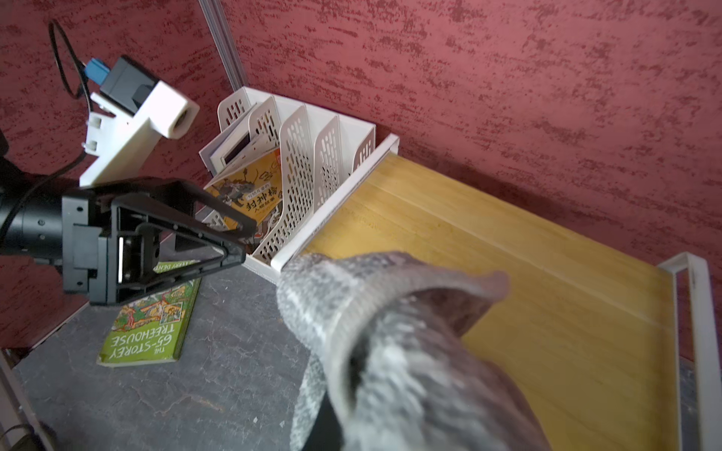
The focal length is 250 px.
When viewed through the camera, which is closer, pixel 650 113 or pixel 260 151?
pixel 650 113

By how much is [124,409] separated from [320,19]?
2.475ft

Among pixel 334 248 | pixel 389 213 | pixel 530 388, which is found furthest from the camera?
pixel 389 213

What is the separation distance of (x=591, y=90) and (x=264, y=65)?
65.0 centimetres

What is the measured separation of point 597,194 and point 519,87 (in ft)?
0.677

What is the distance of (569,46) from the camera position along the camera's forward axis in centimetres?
30.8

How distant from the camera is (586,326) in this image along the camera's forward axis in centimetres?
20.2

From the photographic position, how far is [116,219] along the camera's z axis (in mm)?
155

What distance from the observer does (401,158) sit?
0.322 metres

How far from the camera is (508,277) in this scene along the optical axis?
0.733 feet

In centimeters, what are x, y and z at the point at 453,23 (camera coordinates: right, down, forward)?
(13.7, -26.0, 35.8)

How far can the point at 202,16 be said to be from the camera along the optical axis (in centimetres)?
58.6

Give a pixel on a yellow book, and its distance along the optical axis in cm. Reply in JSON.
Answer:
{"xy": [250, 195], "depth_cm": 51.5}

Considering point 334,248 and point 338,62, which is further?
point 338,62

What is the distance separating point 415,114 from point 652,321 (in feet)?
1.340

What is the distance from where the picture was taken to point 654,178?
0.347 m

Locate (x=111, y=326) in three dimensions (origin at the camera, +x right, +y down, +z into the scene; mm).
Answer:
(-526, 212, 542)

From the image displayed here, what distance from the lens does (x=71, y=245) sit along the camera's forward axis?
0.510 feet
